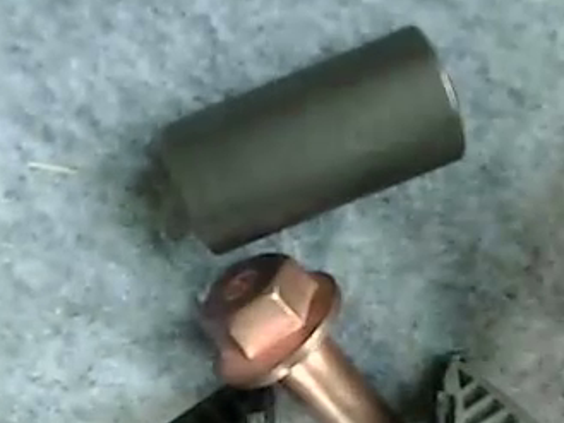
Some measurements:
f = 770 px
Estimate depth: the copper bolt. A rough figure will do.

about 11 cm

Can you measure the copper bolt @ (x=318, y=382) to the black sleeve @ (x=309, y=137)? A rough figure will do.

about 4 cm

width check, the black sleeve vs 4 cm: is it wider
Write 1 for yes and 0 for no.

0

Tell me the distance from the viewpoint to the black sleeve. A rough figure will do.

about 9 cm

